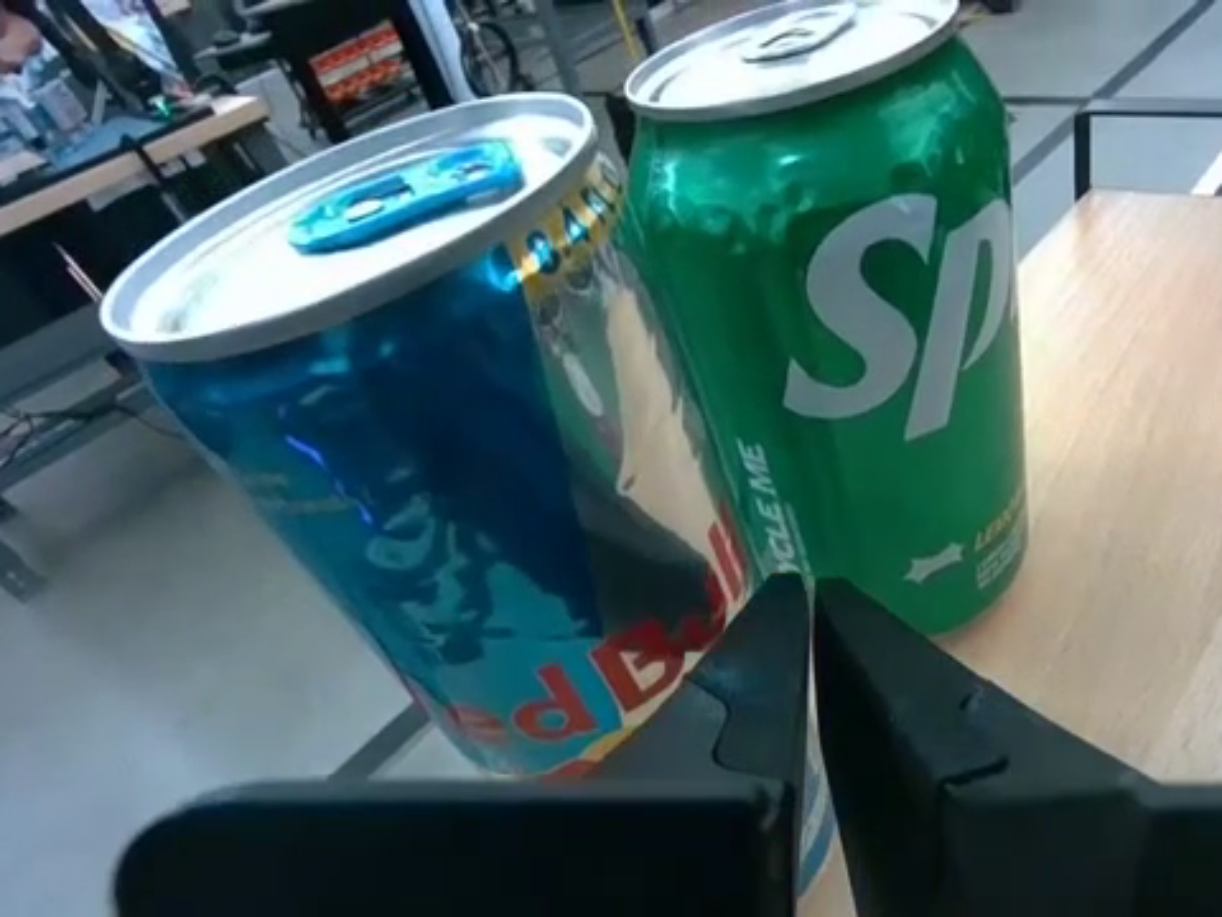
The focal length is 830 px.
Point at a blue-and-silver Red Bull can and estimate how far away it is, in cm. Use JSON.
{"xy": [383, 327], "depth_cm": 6.9}
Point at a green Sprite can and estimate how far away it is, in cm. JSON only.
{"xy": [818, 227], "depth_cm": 11.8}
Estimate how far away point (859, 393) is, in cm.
13.4
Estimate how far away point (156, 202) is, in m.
2.298
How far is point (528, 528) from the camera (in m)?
0.083
